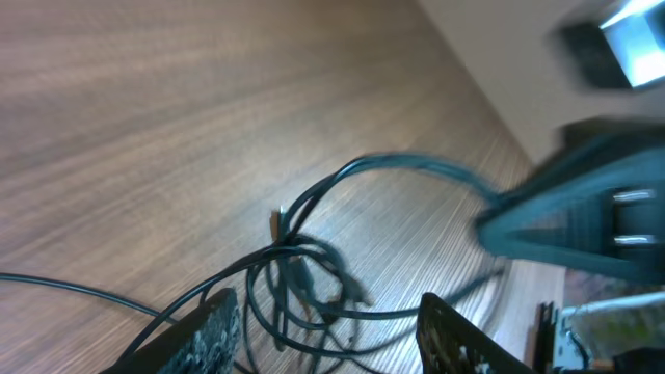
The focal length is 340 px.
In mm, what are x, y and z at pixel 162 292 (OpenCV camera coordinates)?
(-118, 72, 231)

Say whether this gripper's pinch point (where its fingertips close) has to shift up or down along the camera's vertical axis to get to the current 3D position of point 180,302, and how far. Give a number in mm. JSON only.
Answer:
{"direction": "down", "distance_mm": 47}

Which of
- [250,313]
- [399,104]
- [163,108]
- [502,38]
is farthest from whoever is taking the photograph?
[502,38]

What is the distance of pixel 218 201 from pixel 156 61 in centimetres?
14.1

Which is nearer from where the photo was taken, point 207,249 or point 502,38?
point 207,249

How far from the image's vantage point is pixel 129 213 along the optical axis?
238 millimetres

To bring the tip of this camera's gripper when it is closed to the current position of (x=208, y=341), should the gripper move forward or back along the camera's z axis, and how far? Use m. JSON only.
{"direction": "back", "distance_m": 0.023}

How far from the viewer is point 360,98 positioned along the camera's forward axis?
478mm

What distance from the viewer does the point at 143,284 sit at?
0.226m

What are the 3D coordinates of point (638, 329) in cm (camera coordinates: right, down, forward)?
(202.3, 94.1, 221.0)

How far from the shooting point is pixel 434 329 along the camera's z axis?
80 mm

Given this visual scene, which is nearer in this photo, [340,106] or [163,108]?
[163,108]

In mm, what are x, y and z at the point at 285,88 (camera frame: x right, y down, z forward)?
(-56, -115, 392)

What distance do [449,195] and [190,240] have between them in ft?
1.274

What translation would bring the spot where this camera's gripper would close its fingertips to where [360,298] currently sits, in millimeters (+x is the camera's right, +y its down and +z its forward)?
(28, 76, 237)

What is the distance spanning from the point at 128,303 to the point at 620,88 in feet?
0.972

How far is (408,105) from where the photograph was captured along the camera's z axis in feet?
1.833

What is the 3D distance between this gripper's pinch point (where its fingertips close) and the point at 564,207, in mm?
125

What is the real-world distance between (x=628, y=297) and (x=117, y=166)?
2.747 metres

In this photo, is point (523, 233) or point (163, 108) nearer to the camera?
point (523, 233)

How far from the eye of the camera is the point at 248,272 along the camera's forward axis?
0.274m

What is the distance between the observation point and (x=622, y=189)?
0.145 m

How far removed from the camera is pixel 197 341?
0.220ft

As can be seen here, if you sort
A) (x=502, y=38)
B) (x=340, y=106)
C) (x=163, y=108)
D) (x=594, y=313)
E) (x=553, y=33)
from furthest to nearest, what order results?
(x=594, y=313) > (x=502, y=38) > (x=553, y=33) > (x=340, y=106) > (x=163, y=108)

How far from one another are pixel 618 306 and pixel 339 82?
2543 millimetres

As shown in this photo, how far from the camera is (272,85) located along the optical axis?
381mm

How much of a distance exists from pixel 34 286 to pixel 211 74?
0.746 feet
